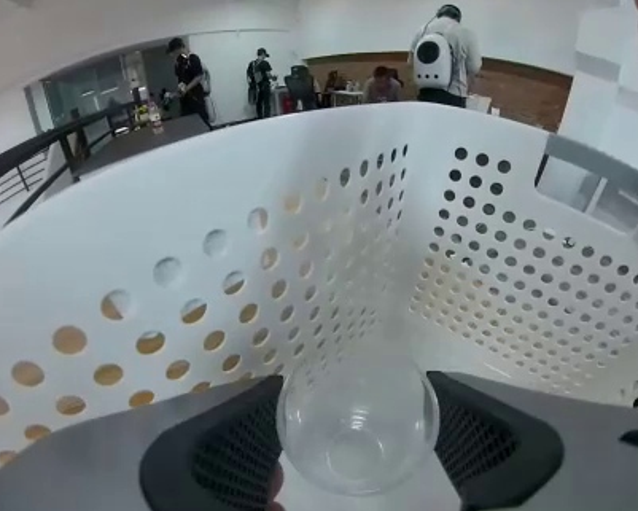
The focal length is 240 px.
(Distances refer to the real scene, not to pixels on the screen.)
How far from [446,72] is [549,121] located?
1521 millimetres

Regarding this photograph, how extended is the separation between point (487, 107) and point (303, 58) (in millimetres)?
4714

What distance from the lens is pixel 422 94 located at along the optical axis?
171.7 cm

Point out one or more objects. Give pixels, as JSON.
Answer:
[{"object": "clear round plastic cup", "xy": [358, 429]}]

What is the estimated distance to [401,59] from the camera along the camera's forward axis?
9.371 feet

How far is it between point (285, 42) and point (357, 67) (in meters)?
2.403

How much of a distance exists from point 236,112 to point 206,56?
1.443 m

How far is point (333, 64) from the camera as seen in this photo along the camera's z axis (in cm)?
413.9

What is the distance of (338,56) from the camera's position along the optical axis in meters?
3.924

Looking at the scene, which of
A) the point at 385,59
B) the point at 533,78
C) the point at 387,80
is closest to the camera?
the point at 533,78

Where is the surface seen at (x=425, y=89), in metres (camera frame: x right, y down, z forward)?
(0.841, -1.389, 1.636)

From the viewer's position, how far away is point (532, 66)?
1538mm

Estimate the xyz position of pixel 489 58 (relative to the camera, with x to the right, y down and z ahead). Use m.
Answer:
(1.879, -2.338, 1.891)

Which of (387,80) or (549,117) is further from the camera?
(387,80)

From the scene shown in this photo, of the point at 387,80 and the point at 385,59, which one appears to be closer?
the point at 387,80

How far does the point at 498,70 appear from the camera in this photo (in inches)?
73.90

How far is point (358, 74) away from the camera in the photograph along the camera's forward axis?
3.702 metres

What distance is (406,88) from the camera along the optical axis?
9.918ft
